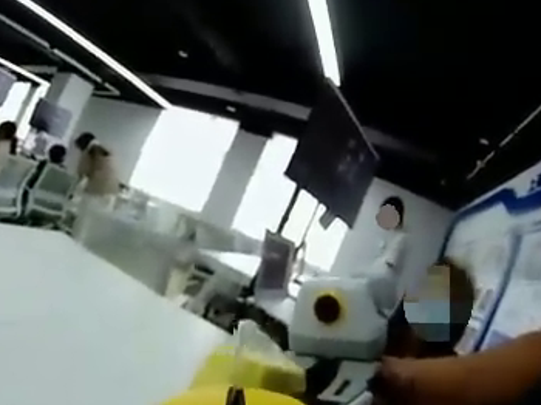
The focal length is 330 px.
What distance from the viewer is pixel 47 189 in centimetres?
265.0

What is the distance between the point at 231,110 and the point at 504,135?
402.1 cm

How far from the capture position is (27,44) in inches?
167.01

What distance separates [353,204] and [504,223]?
213.3 centimetres

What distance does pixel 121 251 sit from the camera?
1.183 meters

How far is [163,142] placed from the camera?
565.1 centimetres

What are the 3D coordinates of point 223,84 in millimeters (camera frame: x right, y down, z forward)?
(-668, -1775, 4642)

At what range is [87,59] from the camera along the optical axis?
4823 mm

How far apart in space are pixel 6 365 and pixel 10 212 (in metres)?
2.700

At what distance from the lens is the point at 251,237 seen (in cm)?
489.9

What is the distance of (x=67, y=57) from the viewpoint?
461.5 centimetres

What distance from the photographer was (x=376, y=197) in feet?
15.575

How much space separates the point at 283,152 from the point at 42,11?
417.9 cm

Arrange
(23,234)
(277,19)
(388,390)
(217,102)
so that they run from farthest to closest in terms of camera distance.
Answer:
(217,102)
(277,19)
(23,234)
(388,390)

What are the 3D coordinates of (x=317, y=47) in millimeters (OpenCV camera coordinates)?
(372, -1167, 2250)

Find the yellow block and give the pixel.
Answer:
(252, 370)

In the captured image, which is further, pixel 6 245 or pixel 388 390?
pixel 6 245

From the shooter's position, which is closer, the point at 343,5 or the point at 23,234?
the point at 23,234
